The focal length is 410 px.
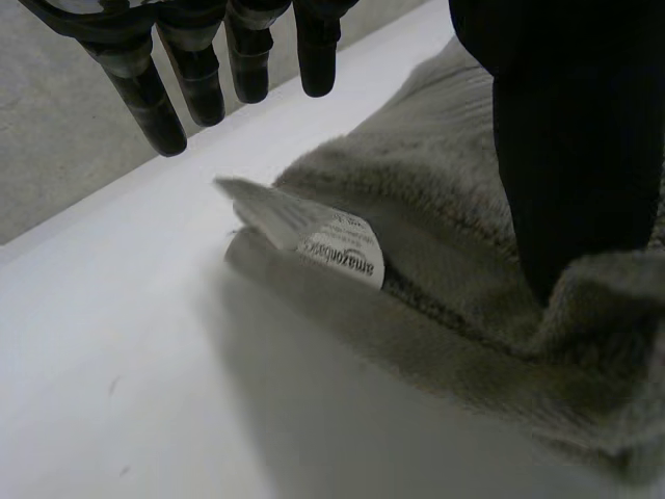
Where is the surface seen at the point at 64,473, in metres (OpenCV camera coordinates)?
(-0.093, 0.076, 0.140)

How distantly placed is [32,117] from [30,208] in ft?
0.401

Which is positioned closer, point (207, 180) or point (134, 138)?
point (207, 180)

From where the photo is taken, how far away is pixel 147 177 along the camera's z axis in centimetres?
52.2

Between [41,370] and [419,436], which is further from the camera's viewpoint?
[41,370]

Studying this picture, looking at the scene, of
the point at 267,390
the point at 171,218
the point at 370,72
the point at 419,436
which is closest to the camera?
the point at 419,436

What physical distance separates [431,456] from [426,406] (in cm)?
1.4

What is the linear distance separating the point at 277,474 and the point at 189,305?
11.1 centimetres

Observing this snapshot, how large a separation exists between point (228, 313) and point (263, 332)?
1.08 inches

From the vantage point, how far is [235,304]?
0.601 feet

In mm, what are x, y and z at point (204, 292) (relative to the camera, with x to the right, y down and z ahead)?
(-64, 20, 202)

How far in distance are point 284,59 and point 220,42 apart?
0.356 feet

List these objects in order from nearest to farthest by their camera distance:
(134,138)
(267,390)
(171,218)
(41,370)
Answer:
(267,390) → (41,370) → (171,218) → (134,138)

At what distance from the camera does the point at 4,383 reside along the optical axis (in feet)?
0.707

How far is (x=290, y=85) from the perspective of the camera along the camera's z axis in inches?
25.12

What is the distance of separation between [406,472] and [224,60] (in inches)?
26.51

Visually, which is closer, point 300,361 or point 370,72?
point 300,361

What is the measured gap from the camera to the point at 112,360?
0.612 ft

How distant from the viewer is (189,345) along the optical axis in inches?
6.75

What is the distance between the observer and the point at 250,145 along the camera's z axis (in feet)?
1.382

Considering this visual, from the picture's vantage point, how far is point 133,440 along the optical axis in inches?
5.49

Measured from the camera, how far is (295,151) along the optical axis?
1.108ft

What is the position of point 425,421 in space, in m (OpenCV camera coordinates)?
(0.024, 0.045, 0.107)
